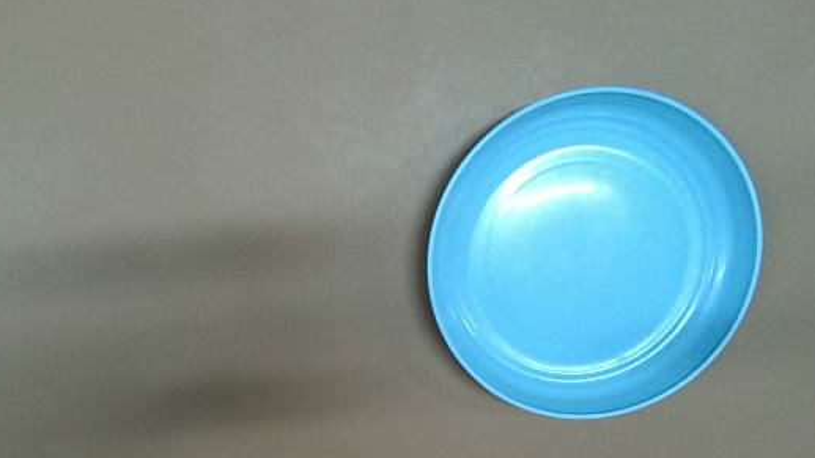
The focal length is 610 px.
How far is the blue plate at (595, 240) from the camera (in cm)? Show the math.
True size: about 19.6 cm
Edge pixels: (428, 253), (760, 253)
Apparent size = 760 - 428 = 332 px
Depth = focal length * true size / apparent size = 610 * 19.6 / 332 = 36.0 cm
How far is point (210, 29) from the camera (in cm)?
35.9
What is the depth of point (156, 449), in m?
0.416
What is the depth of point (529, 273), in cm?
38.0
